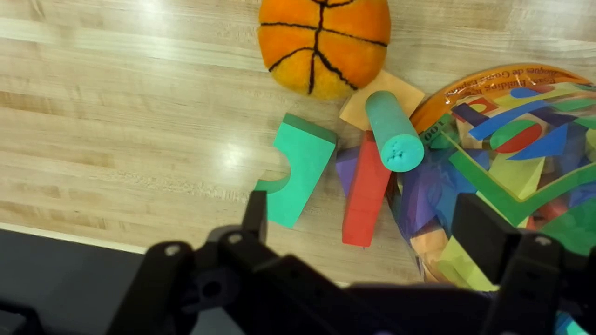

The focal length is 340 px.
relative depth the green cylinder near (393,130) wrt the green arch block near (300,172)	-148 millimetres
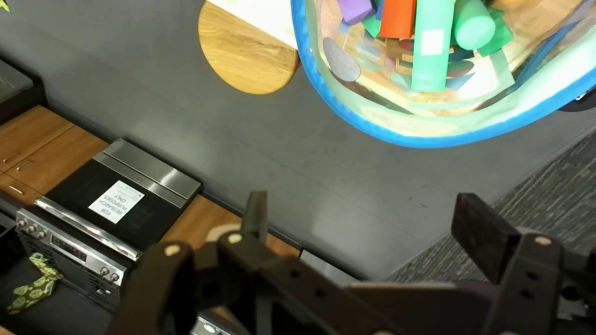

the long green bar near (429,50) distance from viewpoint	378 millimetres
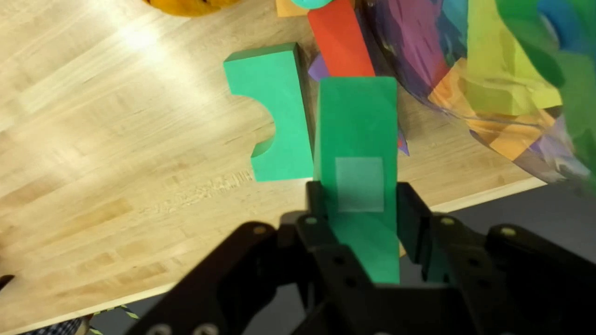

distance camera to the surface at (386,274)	154 millimetres
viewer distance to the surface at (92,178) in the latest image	496 millimetres
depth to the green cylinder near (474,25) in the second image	354 millimetres
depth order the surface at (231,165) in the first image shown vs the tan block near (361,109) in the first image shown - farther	the surface at (231,165) in the first image shown
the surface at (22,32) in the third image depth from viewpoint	392 millimetres
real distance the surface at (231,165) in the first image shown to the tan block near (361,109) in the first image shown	210 millimetres
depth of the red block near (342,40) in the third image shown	291 millimetres
